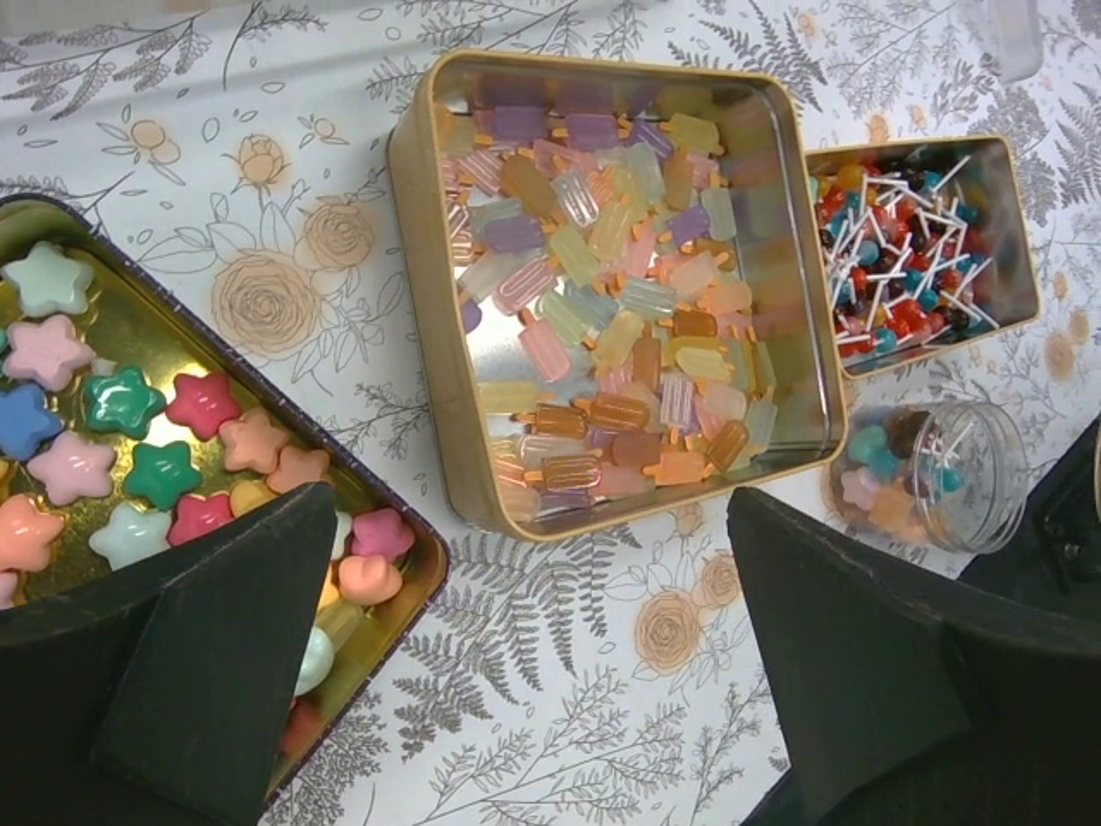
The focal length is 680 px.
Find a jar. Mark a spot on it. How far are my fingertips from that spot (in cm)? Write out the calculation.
Where the fingertips would meet: at (530, 501), depth: about 14.9 cm
Jar: at (922, 474), depth: about 35.1 cm
Ahead = object depth - fingertip depth = 35.1 - 14.9 = 20.2 cm
Right of the fingertips: about 20.4 cm
Down from the fingertips: about 1.1 cm
Distance = sqrt(ahead^2 + right^2 + down^2) = sqrt(20.2^2 + 20.4^2 + 1.1^2) = 28.7 cm
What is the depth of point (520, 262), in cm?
29.6
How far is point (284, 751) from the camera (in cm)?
21.6
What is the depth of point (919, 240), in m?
0.418
